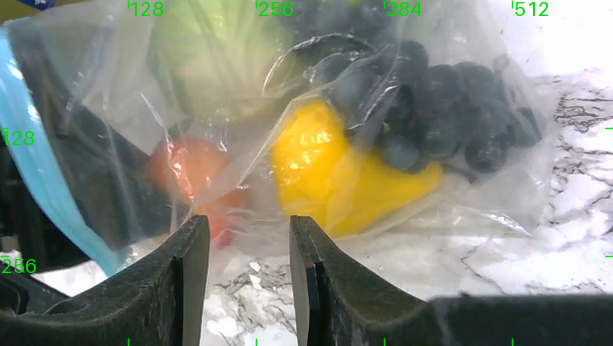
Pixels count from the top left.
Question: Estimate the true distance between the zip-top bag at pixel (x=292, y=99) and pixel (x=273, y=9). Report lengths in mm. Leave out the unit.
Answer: 47

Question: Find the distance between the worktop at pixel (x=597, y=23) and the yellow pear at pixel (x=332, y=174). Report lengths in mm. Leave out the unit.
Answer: 148

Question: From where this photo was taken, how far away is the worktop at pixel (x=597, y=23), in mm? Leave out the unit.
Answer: 216

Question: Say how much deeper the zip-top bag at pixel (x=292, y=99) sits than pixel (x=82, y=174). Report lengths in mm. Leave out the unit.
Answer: 35

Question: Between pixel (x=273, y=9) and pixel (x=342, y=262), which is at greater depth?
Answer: pixel (x=273, y=9)

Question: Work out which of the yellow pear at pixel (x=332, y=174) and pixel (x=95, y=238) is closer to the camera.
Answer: pixel (x=95, y=238)

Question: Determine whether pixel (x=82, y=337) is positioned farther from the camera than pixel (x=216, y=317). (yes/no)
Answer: No.

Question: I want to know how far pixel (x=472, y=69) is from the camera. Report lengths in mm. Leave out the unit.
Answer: 194

